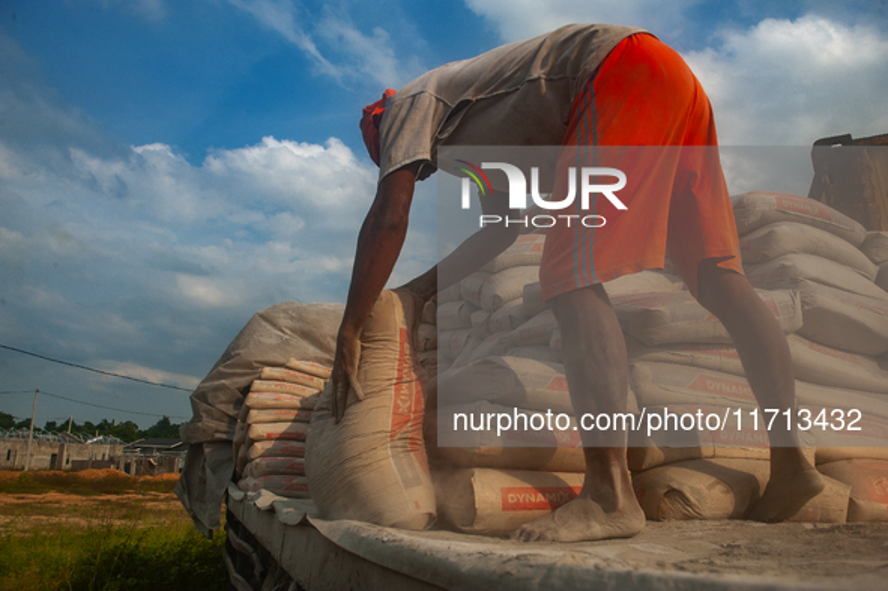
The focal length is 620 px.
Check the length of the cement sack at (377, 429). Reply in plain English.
Taking its longest dimension, the cement sack at (377, 429) measures about 1.9ft.
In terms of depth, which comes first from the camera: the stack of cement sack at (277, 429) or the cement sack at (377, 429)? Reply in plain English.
Between the stack of cement sack at (277, 429) and the cement sack at (377, 429), the one closer to the camera is the cement sack.
